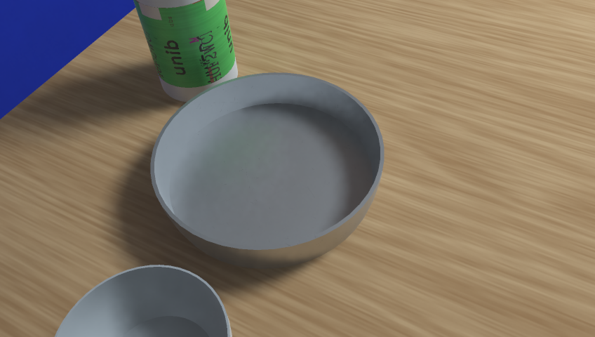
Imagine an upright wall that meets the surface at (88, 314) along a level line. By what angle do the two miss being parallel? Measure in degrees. 7 degrees.
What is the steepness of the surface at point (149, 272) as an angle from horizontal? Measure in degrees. 89 degrees.
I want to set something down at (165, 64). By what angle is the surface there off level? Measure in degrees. 90 degrees.
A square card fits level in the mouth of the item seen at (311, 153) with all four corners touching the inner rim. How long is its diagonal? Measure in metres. 0.140 meters.
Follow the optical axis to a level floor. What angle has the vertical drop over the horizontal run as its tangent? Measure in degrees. 50 degrees.
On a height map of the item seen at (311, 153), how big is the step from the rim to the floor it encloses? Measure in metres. 0.025 meters.
